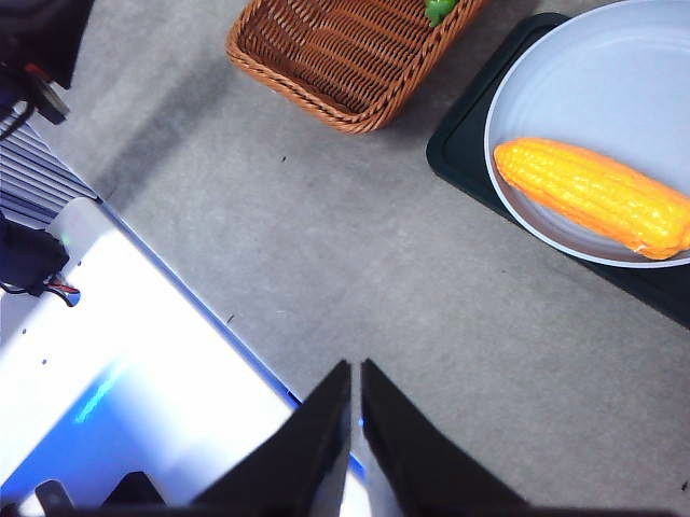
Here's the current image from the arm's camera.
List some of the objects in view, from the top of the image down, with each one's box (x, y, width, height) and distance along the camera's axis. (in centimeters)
1. brown wicker basket: [226, 0, 260, 134]; 46.4 cm
2. gray plate: [485, 0, 205, 268]; 36.5 cm
3. black tray: [427, 13, 263, 314]; 40.1 cm
4. yellow corn cob: [494, 138, 196, 122]; 30.7 cm

